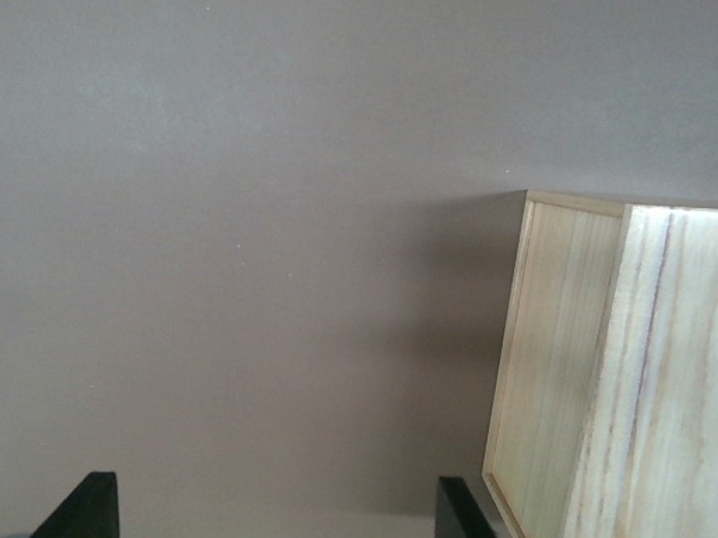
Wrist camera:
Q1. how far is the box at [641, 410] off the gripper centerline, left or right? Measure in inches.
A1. right by 10.4 inches

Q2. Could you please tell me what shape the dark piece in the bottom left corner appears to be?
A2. Roughly triangular, with a cut-off tip

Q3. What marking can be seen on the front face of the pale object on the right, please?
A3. Streaky wood grain with a dark line

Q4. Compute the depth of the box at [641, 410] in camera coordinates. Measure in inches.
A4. 16.2 inches

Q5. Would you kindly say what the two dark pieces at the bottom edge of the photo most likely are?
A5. The gripper's fingers

